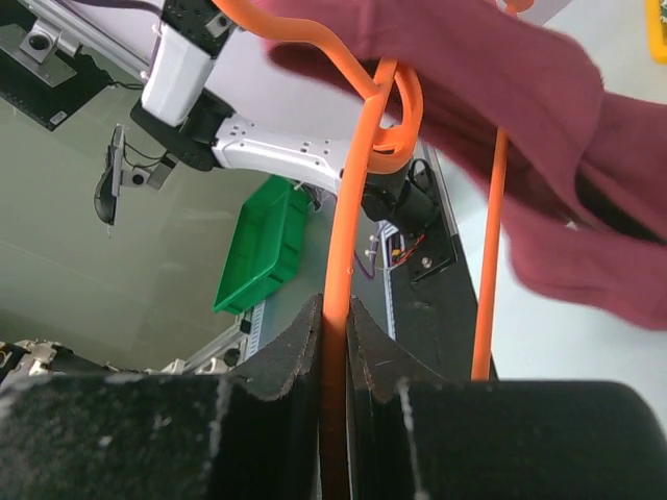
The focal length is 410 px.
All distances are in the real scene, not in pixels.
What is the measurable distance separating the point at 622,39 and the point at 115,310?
1.644 meters

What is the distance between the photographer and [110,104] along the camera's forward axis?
50.85 inches

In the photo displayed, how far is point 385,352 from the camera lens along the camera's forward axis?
0.295 ft

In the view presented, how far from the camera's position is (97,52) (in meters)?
0.788

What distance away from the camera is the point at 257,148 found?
53.6 centimetres

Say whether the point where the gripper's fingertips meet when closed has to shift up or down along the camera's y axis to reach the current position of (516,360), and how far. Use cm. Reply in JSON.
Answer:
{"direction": "down", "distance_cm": 8.8}

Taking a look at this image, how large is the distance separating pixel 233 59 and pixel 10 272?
3.812 ft

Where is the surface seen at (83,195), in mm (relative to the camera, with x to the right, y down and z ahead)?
(-850, -192, 1349)

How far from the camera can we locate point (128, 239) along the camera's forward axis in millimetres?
1454

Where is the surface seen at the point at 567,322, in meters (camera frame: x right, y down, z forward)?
(0.212, 0.064, 0.373)

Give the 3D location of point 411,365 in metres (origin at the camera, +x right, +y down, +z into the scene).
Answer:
(0.015, 0.022, 0.081)

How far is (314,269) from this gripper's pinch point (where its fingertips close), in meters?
0.642

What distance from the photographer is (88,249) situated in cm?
141.0

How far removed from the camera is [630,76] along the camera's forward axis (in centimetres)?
45.2

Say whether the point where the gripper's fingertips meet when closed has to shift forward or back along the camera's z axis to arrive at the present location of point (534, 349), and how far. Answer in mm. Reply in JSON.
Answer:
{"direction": "forward", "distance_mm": 236}

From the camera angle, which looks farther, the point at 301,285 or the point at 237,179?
the point at 237,179

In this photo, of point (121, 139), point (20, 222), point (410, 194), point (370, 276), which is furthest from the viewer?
point (20, 222)

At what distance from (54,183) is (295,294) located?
1025 mm

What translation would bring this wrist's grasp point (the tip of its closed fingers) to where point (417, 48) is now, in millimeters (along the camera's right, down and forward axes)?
(34, -102, 19)

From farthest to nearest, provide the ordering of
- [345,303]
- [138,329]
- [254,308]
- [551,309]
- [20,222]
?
1. [138,329]
2. [20,222]
3. [254,308]
4. [551,309]
5. [345,303]

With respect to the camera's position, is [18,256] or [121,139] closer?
[121,139]

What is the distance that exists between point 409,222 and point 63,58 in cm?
63.7

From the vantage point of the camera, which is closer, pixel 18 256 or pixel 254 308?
pixel 254 308

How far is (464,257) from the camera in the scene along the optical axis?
50.8 cm

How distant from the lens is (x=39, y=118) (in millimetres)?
612

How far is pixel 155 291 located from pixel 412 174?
126.1 cm

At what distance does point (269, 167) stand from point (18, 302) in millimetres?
1337
